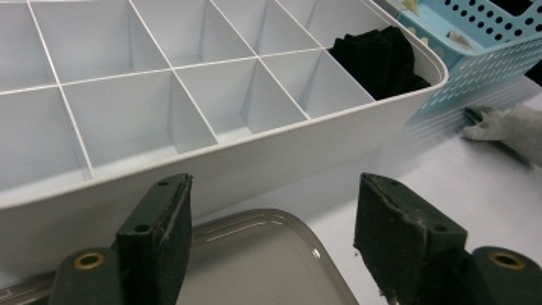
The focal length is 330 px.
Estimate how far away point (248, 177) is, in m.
0.185
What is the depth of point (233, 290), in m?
0.181
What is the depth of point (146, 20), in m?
0.251
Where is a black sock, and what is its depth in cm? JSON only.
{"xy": [378, 60], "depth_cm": 23.2}
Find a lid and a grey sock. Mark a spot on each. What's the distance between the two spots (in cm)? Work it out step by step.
Lid: pixel (261, 296), depth ≈ 18.2 cm
Grey sock: pixel (515, 128), depth ≈ 30.0 cm
Difference in the image plane ≈ 26.1 cm
Depth difference = 30.0 − 18.2 = 11.8 cm
Distance = √(difference in the image plane² + depth difference²) = √(26.1² + 11.8²) = 28.6 cm
